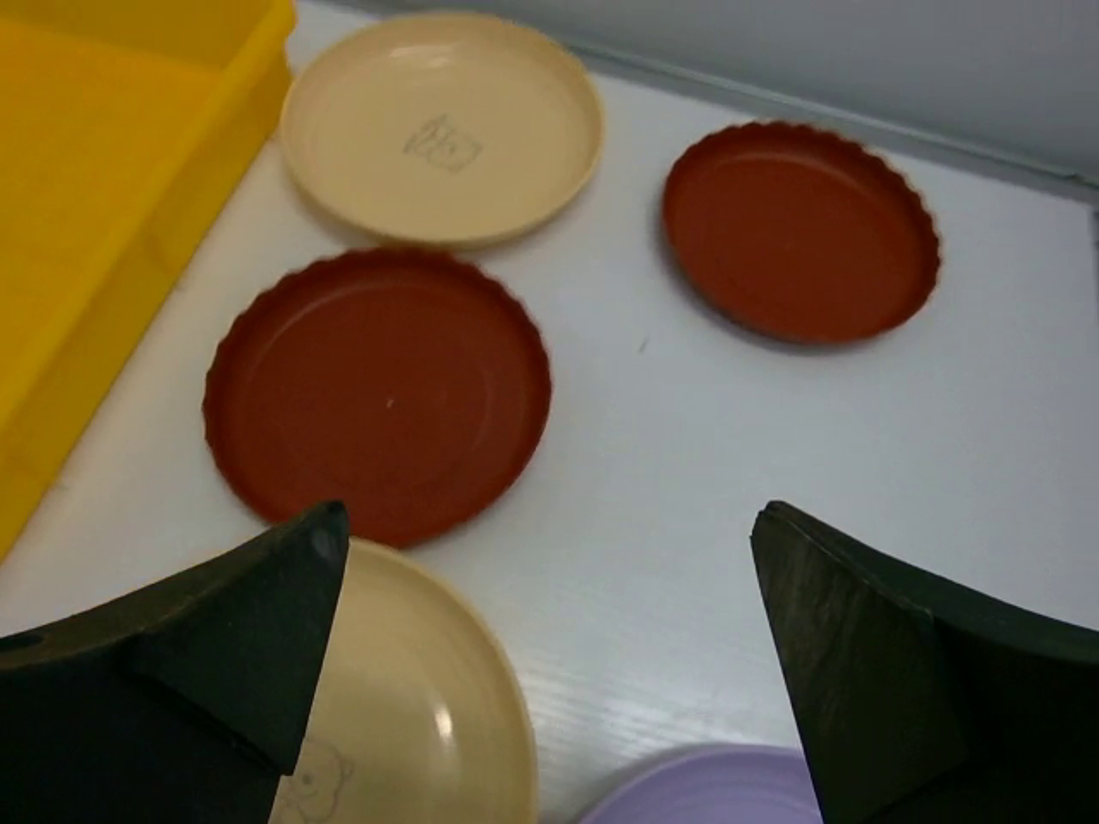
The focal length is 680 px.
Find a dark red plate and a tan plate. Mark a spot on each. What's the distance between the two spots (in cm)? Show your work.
Dark red plate: at (380, 385), depth ≈ 35.9 cm
Tan plate: at (440, 129), depth ≈ 44.2 cm
Difference across the image ≈ 17.3 cm
Depth difference = 44.2 - 35.9 = 8.3 cm
Straight-line distance = sqrt(difference across the image^2 + depth difference^2) = sqrt(17.3^2 + 8.3^2) = 19.2 cm
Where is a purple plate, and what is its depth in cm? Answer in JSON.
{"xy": [723, 781], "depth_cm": 27.7}
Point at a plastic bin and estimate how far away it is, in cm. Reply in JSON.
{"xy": [143, 103], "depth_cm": 43.6}
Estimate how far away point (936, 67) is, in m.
0.470
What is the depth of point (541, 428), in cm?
34.0
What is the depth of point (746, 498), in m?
0.344
